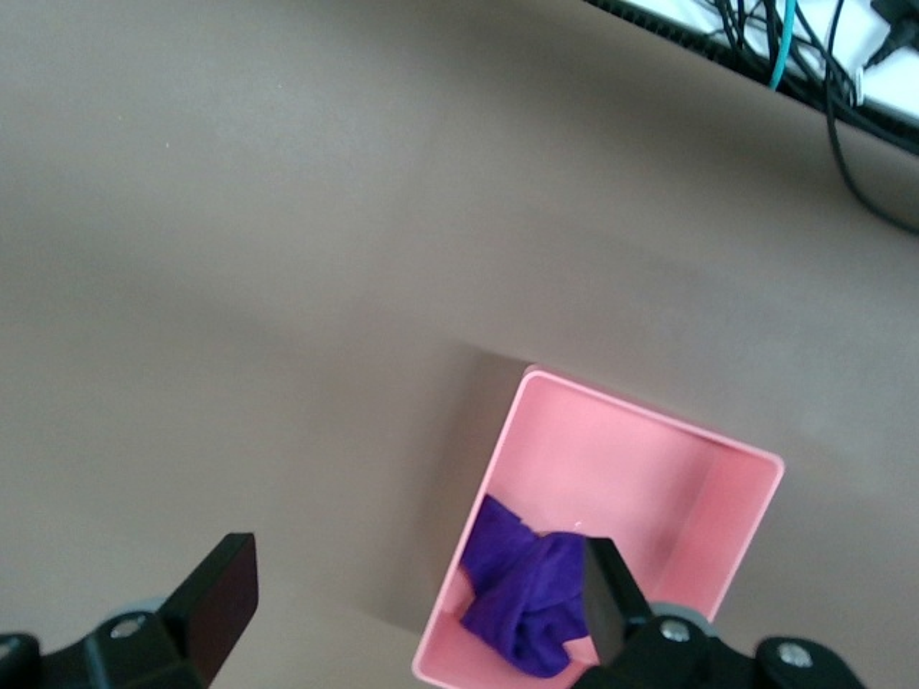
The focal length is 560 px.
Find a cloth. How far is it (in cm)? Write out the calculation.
Location: (524, 613)
Edge pixels: (499, 652), (549, 534)
Span in pixels = √((549 − 499)² + (652 − 534)²) = 128 px
True span ≈ 12.9 cm
Distance from the camera = focal length × true span / span in pixels = 560 × 12.9 / 128 = 56.4 cm
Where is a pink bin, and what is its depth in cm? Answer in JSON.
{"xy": [589, 462], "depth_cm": 59.2}
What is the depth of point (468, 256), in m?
0.570
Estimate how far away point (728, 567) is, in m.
0.503
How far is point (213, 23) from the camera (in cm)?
55.4
